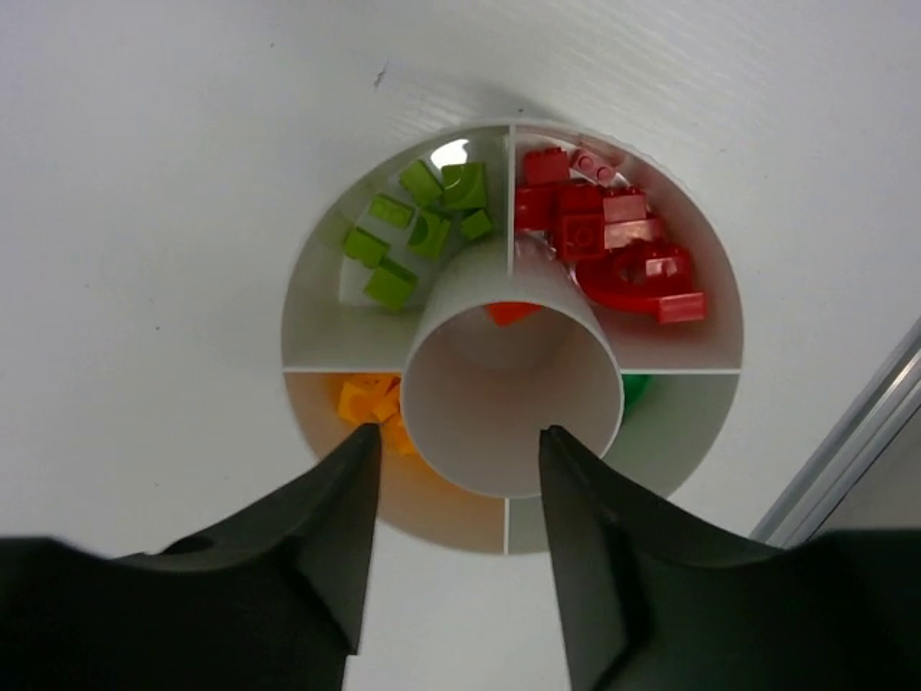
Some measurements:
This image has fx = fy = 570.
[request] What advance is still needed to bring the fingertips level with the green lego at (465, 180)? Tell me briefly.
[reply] Looks like 10.2 cm.
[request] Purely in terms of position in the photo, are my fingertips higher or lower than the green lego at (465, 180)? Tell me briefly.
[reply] The fingertips are lower in the photo.
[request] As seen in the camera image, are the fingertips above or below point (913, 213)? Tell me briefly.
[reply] In the camera image, the fingertips are below point (913, 213).
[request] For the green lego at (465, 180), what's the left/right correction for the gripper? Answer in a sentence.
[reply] That's 0.2 cm right.
